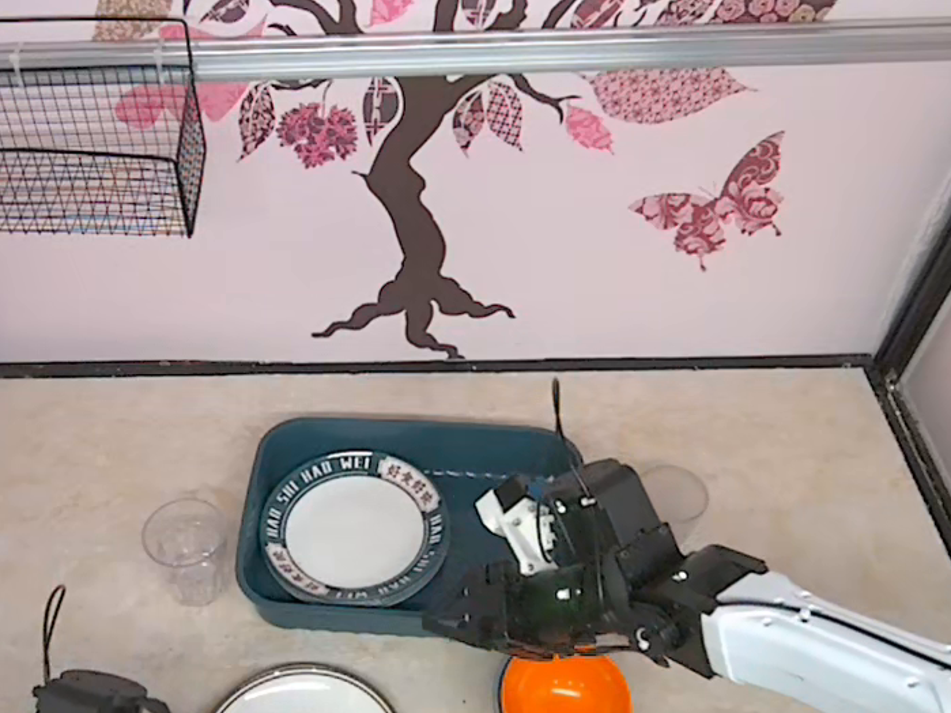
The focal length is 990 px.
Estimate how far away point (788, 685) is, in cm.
59.1
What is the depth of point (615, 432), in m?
1.176
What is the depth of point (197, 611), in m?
1.023
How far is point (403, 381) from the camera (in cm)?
124.3
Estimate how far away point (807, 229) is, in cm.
115.9
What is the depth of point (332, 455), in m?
1.104
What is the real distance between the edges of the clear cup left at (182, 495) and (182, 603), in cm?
11.2
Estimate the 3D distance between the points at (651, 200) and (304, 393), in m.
0.464
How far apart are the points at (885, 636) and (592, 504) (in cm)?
21.1
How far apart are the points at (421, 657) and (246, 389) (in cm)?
42.7
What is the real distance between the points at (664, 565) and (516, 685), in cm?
20.7
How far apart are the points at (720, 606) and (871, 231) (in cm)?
74.1
